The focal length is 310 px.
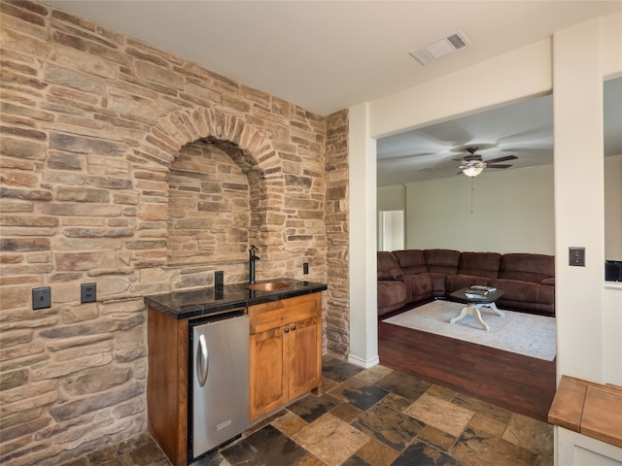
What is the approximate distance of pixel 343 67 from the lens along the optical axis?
2461mm

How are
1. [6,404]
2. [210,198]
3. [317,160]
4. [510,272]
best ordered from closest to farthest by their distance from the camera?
1. [6,404]
2. [210,198]
3. [317,160]
4. [510,272]

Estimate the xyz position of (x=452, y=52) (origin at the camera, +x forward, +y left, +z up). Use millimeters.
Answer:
(2240, -1029, 1312)

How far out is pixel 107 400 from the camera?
1980 millimetres

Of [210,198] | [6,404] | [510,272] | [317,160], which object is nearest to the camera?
[6,404]

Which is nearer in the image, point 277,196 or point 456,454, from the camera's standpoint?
point 456,454

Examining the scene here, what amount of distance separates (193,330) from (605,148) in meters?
6.70

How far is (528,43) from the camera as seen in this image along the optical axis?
83.9 inches

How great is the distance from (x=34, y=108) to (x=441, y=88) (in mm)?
2856

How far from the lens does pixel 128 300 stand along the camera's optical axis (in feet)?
6.81

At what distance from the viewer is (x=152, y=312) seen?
208 centimetres

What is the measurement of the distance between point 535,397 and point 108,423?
10.6ft

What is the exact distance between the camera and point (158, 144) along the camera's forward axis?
2.22m

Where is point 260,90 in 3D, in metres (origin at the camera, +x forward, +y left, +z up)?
(2.85, 0.46, 1.32)

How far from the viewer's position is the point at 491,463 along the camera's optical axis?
1818 mm

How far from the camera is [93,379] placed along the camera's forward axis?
6.35 ft

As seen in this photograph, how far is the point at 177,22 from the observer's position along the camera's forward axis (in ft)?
6.37

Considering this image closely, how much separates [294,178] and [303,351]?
168cm

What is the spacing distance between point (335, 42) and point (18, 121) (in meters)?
1.97

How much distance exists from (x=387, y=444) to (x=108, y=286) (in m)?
2.07

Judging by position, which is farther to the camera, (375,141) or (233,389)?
(375,141)

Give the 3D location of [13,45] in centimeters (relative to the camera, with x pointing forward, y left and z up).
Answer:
(170, 164, 104)
